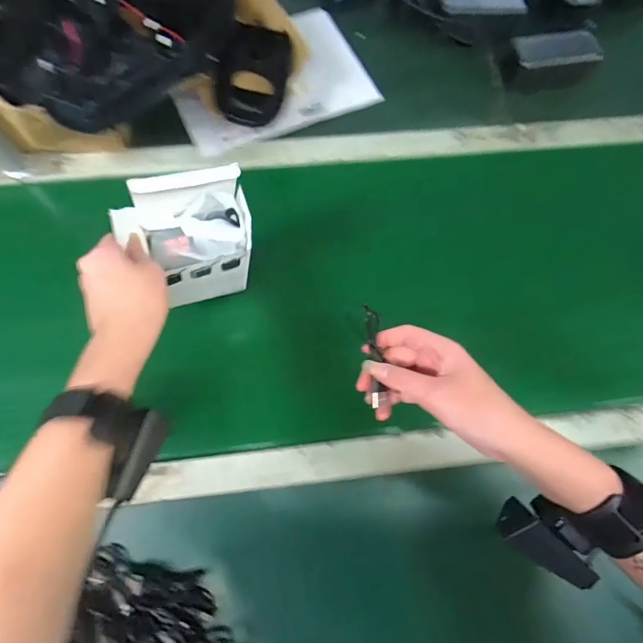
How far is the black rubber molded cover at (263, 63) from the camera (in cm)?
56.0
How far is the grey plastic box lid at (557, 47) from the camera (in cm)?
63.0
